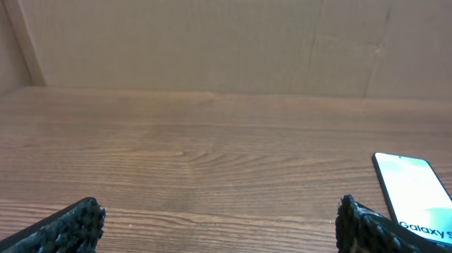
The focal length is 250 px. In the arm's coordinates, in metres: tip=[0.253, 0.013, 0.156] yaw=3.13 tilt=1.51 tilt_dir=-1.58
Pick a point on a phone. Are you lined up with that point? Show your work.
Phone: pixel (424, 210)
Where the gripper would land if lowered straight down: below the picture
Offset right in the picture ~ 0.245 m
Offset up in the picture ~ 0.140 m
Picture right, in the arm's axes = (cos(yaw), sin(yaw)) = (cos(3.13), sin(3.13)) = (-1.000, 0.012)
Picture up, in the arm's axes = (-sin(yaw), cos(yaw)) = (-0.012, -1.000)
Move = offset right * picture right + offset up * picture up = 0.245 * (-1.000, 0.012) + 0.140 * (-0.012, -1.000) = (-0.247, -0.137) m
Goal = tip + move = (0.253, 0.013) + (-0.247, -0.137) = (0.006, -0.124) m
Length of the move = sqrt((-0.247)**2 + (-0.137)**2) = 0.282 m
Lined up (within 0.02 m)? 0.282 >= 0.02, so no
